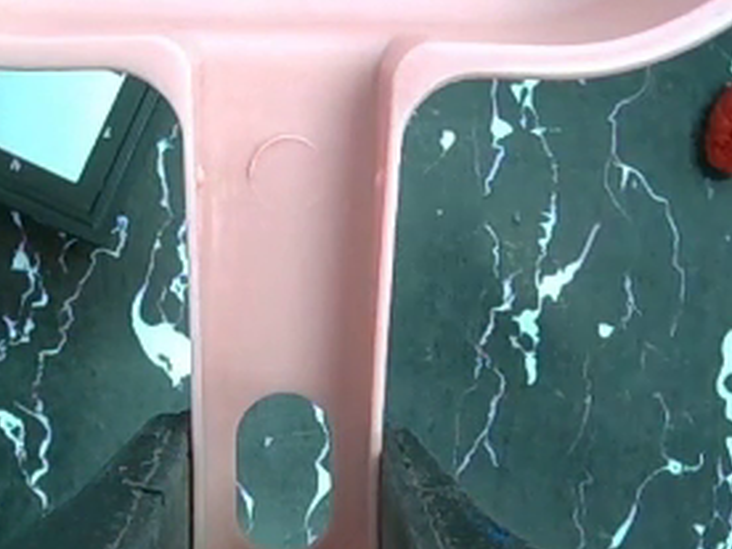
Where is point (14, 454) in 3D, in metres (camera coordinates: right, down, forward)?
(-0.110, 0.057, 0.317)

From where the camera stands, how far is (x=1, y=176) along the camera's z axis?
30.4 cm

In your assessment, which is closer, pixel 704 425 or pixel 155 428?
pixel 155 428

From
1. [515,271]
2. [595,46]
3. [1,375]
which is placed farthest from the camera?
[515,271]

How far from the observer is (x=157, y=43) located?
0.12m

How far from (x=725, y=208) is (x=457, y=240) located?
0.364 feet

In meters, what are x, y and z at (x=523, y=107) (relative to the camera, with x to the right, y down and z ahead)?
(0.056, -0.060, 0.382)

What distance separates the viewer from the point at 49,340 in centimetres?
32.4

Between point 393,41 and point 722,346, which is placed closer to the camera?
point 393,41

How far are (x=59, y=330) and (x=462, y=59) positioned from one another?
236mm

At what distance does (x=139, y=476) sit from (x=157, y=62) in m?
0.05

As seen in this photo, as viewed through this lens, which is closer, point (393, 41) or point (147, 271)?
point (393, 41)

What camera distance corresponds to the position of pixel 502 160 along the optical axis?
37.8 cm

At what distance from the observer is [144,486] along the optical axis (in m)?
0.11

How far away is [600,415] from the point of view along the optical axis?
1.253 ft

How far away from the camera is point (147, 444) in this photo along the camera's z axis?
128 mm

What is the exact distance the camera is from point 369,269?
12.8cm

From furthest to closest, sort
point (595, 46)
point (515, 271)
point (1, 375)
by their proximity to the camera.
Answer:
point (515, 271), point (1, 375), point (595, 46)

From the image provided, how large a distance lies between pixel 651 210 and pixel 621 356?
0.183 feet

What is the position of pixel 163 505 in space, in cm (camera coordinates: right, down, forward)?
(-2.1, 2.4, 10.7)

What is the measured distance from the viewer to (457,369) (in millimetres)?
366

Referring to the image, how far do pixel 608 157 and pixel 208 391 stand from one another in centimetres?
29.0

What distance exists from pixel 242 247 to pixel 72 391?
0.22 metres
